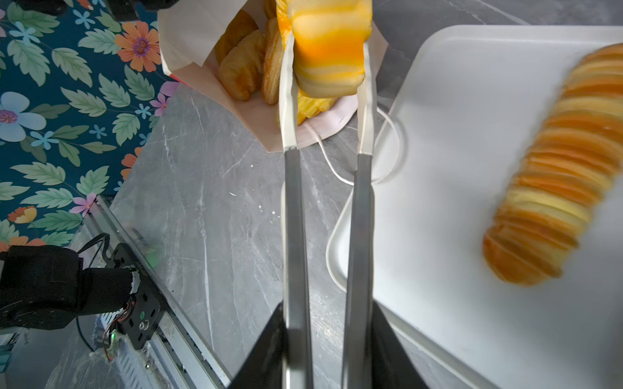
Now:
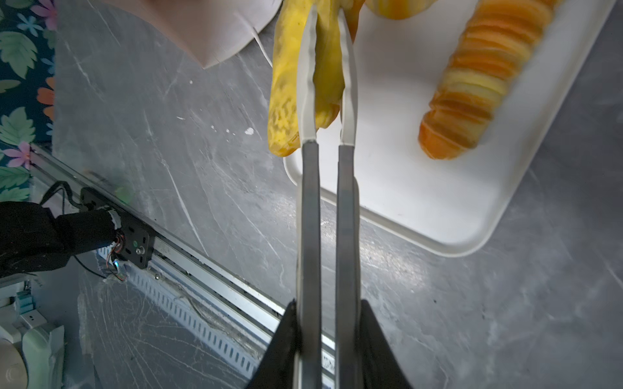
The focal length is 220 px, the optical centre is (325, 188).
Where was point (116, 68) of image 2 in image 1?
[193, 147]
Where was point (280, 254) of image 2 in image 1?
hidden
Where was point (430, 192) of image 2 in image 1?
[503, 323]
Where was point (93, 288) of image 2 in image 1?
[75, 361]
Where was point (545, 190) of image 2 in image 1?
out of view
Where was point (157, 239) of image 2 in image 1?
[166, 315]
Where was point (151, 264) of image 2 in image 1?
[148, 345]
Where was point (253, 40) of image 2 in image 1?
[316, 143]
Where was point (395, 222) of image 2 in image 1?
[458, 356]
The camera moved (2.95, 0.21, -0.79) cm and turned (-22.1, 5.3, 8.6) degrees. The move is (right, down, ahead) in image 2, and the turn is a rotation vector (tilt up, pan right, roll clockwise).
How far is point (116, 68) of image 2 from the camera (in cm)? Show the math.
Same point in image 1: (193, 147)
Lens distortion: small, but non-square pixels can throw off triangulation
Depth ≈ 36.5 cm
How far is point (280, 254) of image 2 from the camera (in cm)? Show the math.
Same point in image 1: hidden, so can't triangulate
Depth ≈ 28.9 cm
